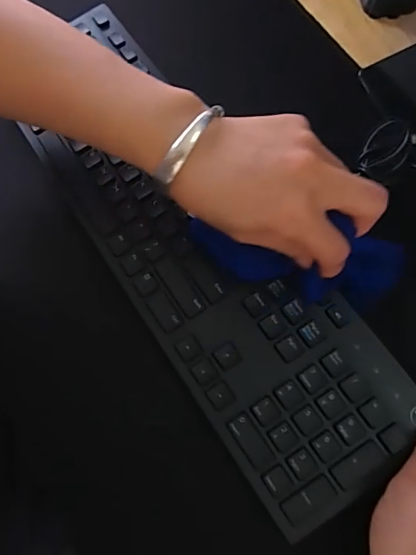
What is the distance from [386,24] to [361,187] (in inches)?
10.68

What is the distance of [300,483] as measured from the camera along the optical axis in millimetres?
279

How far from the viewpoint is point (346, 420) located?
29.1cm

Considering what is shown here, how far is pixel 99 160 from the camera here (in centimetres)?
34.7

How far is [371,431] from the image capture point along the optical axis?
0.948ft

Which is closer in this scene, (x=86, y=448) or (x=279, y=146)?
(x=279, y=146)

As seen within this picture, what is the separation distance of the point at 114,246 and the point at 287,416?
172 millimetres

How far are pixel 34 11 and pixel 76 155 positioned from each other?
0.10 meters

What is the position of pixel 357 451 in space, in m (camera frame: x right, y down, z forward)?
(0.094, 0.110, 0.285)

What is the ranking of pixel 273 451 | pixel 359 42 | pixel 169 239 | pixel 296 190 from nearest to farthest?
pixel 296 190 → pixel 273 451 → pixel 169 239 → pixel 359 42

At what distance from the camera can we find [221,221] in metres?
0.26

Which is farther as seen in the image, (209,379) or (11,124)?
(11,124)

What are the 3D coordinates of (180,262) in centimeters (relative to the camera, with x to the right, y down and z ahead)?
(-2.1, -1.1, 32.1)

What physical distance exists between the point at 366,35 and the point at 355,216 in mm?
254

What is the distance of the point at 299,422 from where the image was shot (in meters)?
0.29

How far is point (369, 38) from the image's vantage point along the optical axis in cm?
42.5

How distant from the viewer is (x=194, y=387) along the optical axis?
298mm

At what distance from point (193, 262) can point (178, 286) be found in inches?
0.79

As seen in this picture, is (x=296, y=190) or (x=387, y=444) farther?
(x=387, y=444)

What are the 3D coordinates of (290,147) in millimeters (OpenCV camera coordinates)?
(46, -73, 253)

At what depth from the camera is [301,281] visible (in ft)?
1.03

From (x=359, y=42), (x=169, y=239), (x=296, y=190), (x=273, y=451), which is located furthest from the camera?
(x=359, y=42)

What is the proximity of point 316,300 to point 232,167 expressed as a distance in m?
0.12
